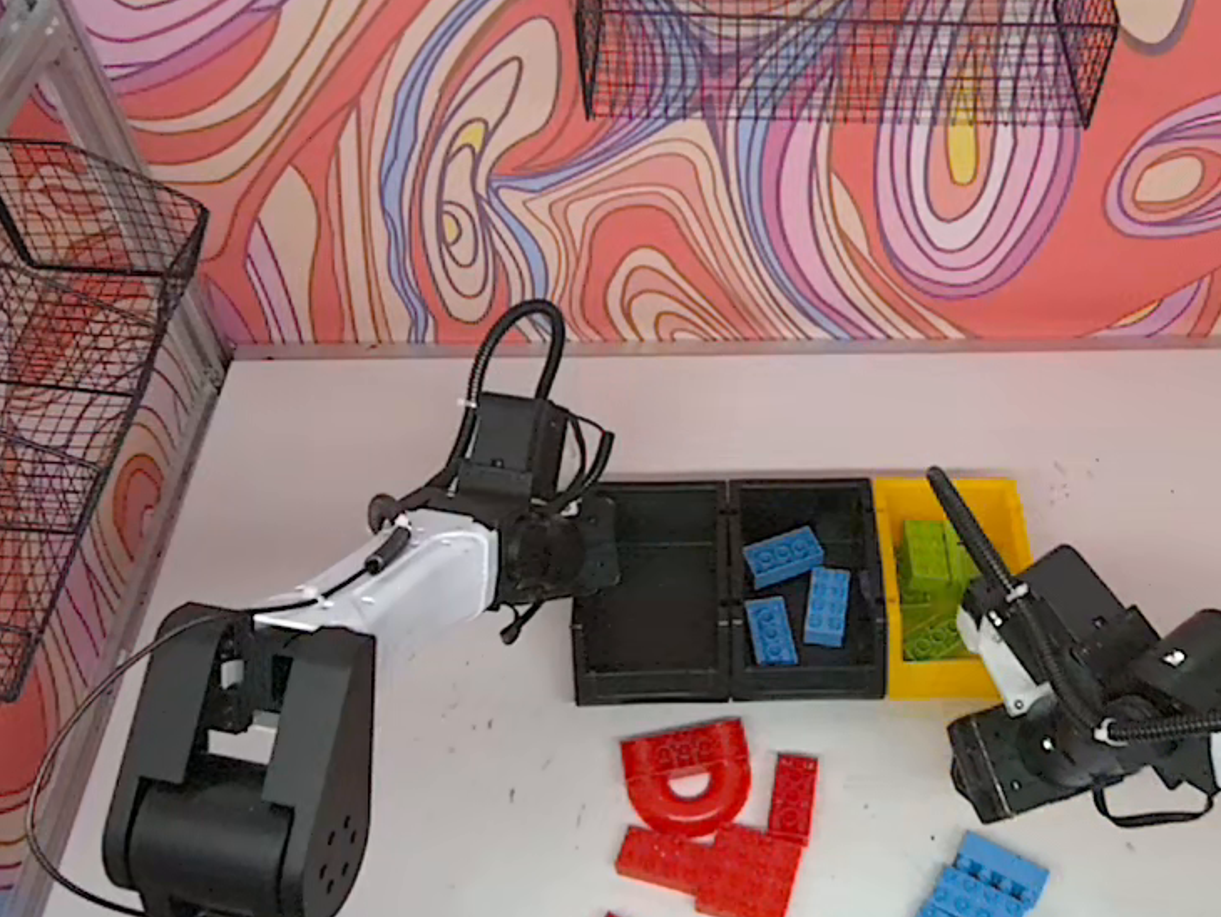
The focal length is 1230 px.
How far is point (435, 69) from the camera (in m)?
1.056
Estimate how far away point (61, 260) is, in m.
1.018
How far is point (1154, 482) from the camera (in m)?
1.142
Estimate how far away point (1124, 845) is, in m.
0.911
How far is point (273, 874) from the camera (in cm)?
50.3
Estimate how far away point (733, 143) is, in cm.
111.4
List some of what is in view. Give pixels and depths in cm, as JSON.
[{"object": "red arch lego", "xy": [718, 750], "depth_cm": 94.4}, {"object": "red lego upright slim", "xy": [793, 790], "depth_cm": 92.2}, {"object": "red lego plate cluster", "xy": [748, 877], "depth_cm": 87.7}]
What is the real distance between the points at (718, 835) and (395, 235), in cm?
64.9
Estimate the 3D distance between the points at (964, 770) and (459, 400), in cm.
40.5
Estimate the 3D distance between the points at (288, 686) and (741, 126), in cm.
73.7
